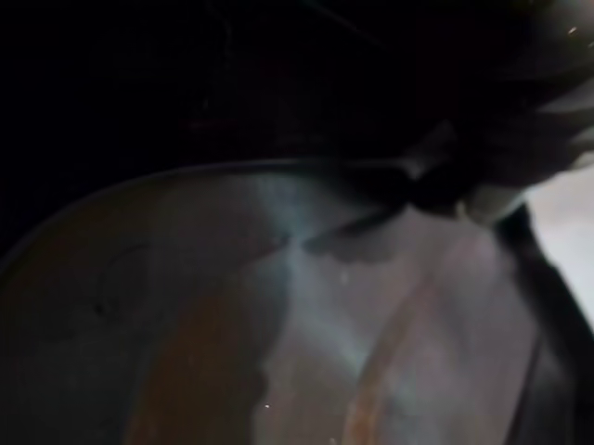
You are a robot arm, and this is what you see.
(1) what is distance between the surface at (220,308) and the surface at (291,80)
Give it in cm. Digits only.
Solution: 5.7
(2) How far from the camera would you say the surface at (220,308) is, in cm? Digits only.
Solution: 6.6
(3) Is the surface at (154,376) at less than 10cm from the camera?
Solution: Yes
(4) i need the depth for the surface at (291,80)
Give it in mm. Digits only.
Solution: 69
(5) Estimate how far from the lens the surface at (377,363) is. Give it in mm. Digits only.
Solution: 79
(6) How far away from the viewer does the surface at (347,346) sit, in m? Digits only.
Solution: 0.076
